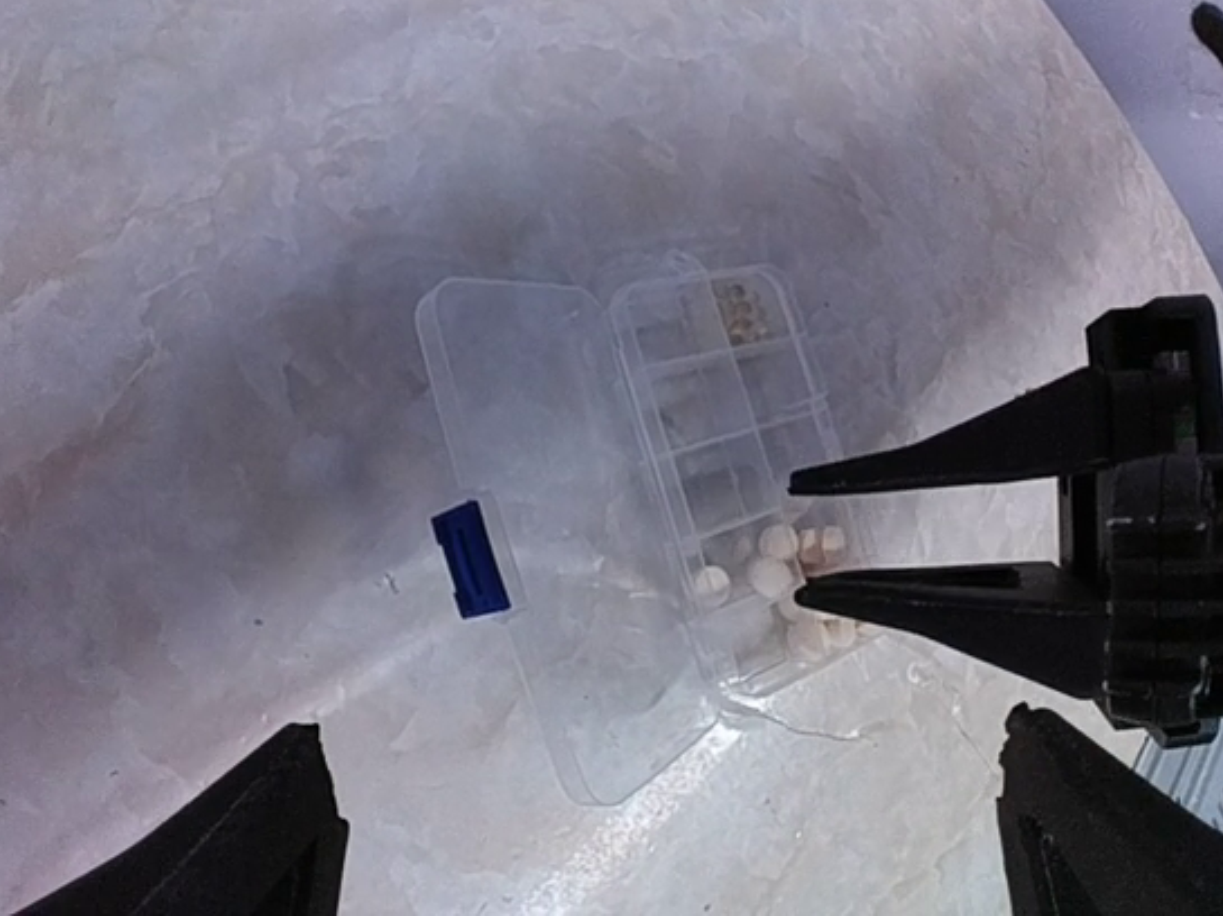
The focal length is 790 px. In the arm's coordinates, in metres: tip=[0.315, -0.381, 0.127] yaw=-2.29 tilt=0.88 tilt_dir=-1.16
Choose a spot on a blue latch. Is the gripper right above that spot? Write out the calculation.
Blue latch: at (463, 535)
Where the gripper would land: (464, 701)
Offset right in the image ≈ -0.009 m
Offset up in the image ≈ 0.040 m
Image right, in the arm's axes = (cos(yaw), sin(yaw)) = (cos(-2.29), sin(-2.29)) = (-0.659, -0.752)
Image up, in the arm's axes = (-sin(yaw), cos(yaw)) = (0.752, -0.659)
Move = offset right × image right + offset up × image up = -0.009 × (-0.659, -0.752) + 0.040 × (0.752, -0.659) = (0.036, -0.020) m
New position = tip + move = (0.315, -0.381) + (0.036, -0.020) = (0.351, -0.401) m
Length of the move = √(0.036² + (-0.020)²) = 0.041 m
Lined up (within 0.02 m)? 0.041 ≥ 0.02, so no
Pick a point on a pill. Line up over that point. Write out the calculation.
Pill: at (773, 578)
Where the gripper would land: (464, 701)
Offset right in the image ≈ 0.099 m
Offset up in the image ≈ 0.035 m
Image right, in the arm's axes = (cos(yaw), sin(yaw)) = (cos(-2.29), sin(-2.29)) = (-0.659, -0.752)
Image up, in the arm's axes = (-sin(yaw), cos(yaw)) = (0.752, -0.659)
Move = offset right × image right + offset up × image up = 0.099 × (-0.659, -0.752) + 0.035 × (0.752, -0.659) = (-0.039, -0.098) m
New position = tip + move = (0.315, -0.381) + (-0.039, -0.098) = (0.276, -0.479) m
Length of the move = √((-0.039)² + (-0.098)²) = 0.105 m
Lined up before the move (within 0.02 m)? 0.105 ≥ 0.02, so no
